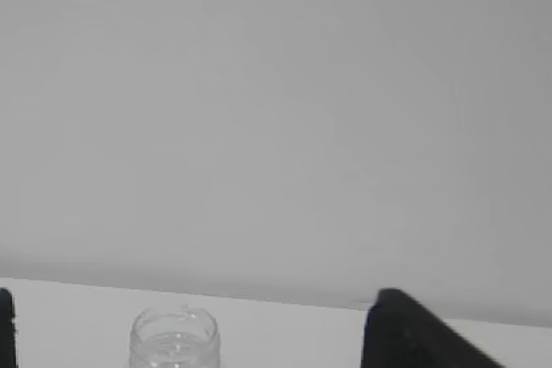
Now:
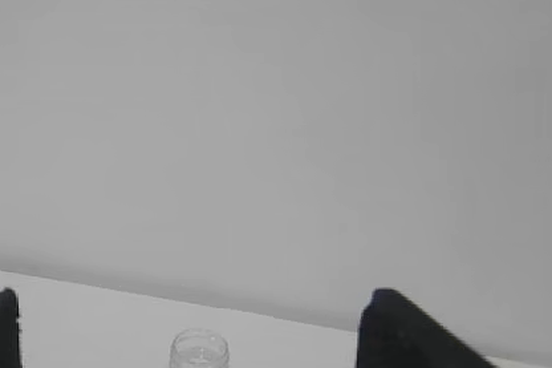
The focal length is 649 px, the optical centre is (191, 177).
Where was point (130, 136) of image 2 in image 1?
[80, 92]
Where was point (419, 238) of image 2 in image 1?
[438, 191]
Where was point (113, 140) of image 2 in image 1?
[59, 99]
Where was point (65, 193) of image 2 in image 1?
[7, 171]
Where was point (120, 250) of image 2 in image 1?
[79, 236]
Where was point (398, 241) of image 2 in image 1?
[413, 196]
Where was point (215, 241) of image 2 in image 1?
[193, 215]
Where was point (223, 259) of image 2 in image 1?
[204, 237]
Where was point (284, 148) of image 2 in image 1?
[268, 92]
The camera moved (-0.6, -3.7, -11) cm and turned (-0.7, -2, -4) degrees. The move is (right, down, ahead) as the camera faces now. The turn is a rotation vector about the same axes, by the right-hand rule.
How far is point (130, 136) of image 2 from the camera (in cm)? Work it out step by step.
Match in image 1: (80, 92)
Lens distortion: small
Without the rotation = (80, 92) rotated by (0.7, 2, 4) degrees = (109, 78)
Shift in y = 78 - 136 = -58 px
Pixels from centre = 78 - 177 = -99 px
Depth = (focal length * move down - pixels from centre * move ahead) / shift = (649 * (-3.7) - (-99) * (-11)) / (-58) = (-2401.3 - 1089) / (-58) = -3490.3 / (-58) = 60.2 cm
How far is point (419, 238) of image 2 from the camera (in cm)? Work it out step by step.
Match in image 1: (438, 191)
Lens distortion: small
Without the rotation = (438, 191) rotated by (0.7, 2, 4) degrees = (463, 201)
Shift in x = 463 - 419 = 44 px
Pixels from centre = 463 - 191 = 272 px
Depth = (focal length * move right - pixels from centre * move ahead) / shift = (649 * (-0.6) - 272 * (-11)) / 44 = (-389.4 - (-2992)) / 44 = 2602.6 / 44 = 59.1 cm
